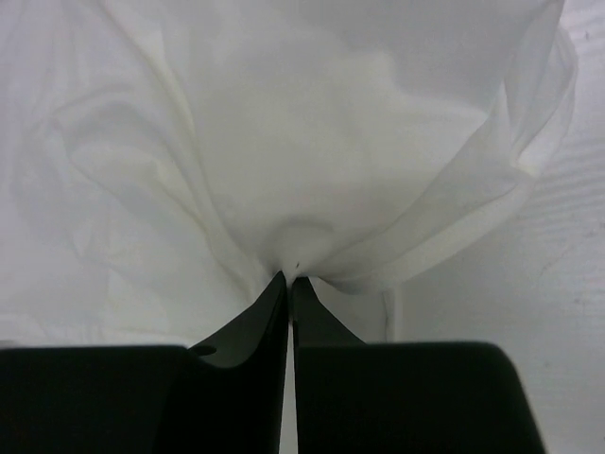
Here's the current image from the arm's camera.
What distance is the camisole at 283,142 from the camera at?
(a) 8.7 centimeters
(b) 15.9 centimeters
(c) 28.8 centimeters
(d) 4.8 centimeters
(b)
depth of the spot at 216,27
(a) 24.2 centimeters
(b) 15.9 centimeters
(b)
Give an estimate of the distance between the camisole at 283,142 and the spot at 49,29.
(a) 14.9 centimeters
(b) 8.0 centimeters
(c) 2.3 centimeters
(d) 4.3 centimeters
(a)
